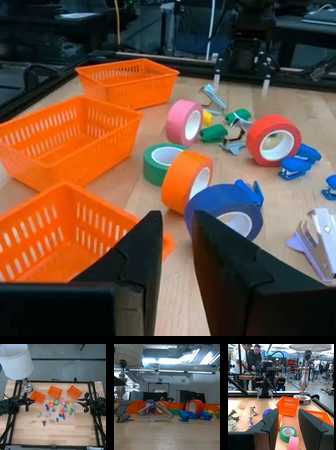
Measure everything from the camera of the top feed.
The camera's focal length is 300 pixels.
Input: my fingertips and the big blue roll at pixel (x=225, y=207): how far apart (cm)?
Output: 13.3
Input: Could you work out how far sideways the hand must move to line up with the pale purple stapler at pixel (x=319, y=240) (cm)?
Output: 13.1 to the right
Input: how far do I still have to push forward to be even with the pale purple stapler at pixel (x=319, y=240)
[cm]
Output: 11.6
